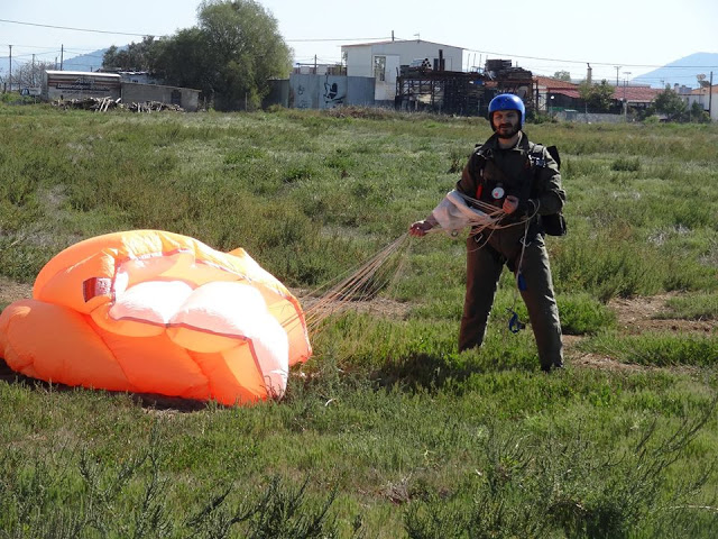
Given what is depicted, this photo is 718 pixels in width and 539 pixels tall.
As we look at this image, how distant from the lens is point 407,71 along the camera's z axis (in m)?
70.0

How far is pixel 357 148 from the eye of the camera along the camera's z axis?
72.4 feet

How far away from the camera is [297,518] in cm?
352

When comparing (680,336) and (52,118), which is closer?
(680,336)

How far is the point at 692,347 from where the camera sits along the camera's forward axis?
670 cm

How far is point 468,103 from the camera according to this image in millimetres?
65562

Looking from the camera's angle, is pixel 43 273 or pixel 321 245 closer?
pixel 43 273

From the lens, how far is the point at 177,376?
216 inches

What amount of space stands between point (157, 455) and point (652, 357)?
4.00m

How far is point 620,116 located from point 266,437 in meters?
72.1

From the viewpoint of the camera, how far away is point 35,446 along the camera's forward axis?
4.40 meters

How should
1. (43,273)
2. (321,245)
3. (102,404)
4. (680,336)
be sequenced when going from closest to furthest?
(102,404)
(43,273)
(680,336)
(321,245)

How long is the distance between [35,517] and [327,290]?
222 inches

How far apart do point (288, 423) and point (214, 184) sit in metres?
9.53

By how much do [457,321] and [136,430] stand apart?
3.61 metres

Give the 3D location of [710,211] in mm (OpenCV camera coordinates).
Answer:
(5077, -834, 13414)

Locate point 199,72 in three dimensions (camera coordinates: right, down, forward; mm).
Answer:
(-12235, -15069, 71125)

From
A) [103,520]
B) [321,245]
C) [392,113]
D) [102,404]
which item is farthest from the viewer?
[392,113]

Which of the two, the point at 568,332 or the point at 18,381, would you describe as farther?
the point at 568,332

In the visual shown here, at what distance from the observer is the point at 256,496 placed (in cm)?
378

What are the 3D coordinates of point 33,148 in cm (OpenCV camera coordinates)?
(-587, -217, 1675)

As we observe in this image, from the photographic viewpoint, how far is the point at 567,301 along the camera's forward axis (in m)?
8.01

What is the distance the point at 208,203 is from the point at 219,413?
24.6 ft
